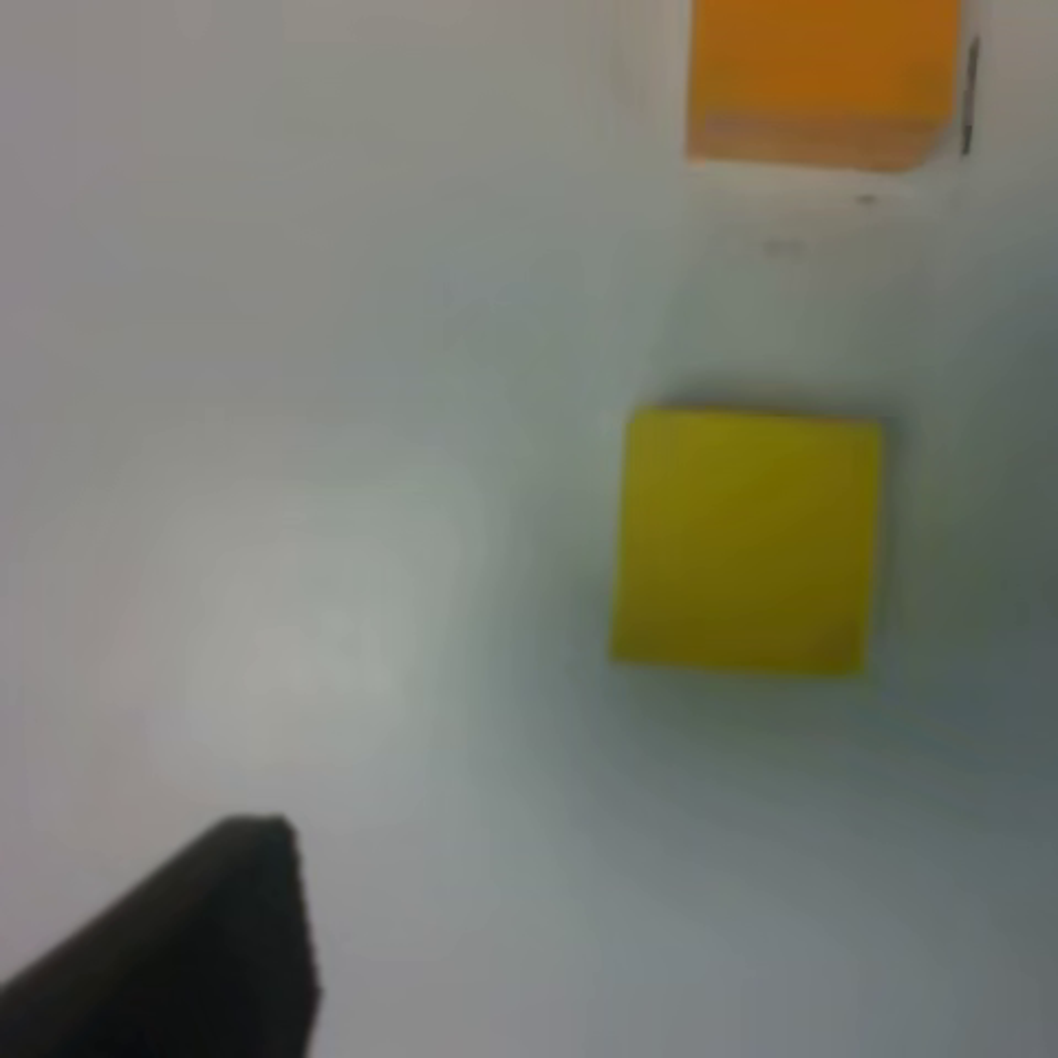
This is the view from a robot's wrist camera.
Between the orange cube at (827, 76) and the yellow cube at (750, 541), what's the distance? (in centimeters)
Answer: Roughly 6.9 centimeters.
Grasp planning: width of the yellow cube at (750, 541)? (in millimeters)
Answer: Roughly 40 millimeters.
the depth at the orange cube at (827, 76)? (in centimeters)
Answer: Roughly 19.4 centimeters.
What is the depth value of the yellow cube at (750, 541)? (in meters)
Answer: Roughly 0.199 meters.
